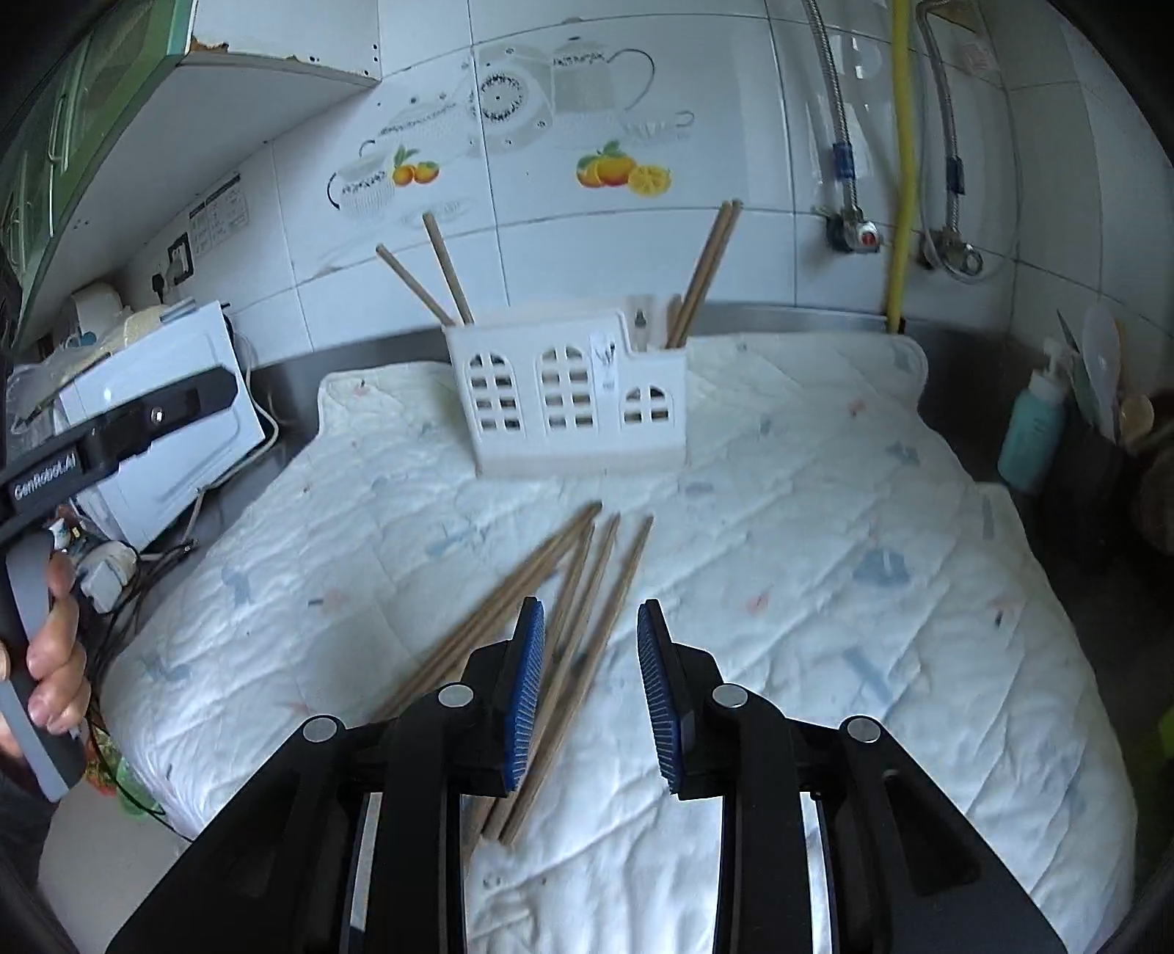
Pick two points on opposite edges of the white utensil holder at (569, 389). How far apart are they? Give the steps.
True size ≈ 18.6 cm
Edge pixels: (462, 398), (685, 380)
Size in the image = √((685 − 462)² + (398 − 380)²) = 224 px
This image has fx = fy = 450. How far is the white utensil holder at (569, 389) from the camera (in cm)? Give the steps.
Depth = focal length × true size ÷ size in the image = 450 × 18.6 ÷ 224 = 37.4 cm
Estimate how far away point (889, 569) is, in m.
0.25
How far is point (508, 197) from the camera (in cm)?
41.9
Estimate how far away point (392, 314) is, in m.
0.52
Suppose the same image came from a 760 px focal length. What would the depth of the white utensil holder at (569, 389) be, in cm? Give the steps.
Depth = focal length × true size ÷ size in the image = 760 × 18.6 ÷ 224 = 63.1 cm
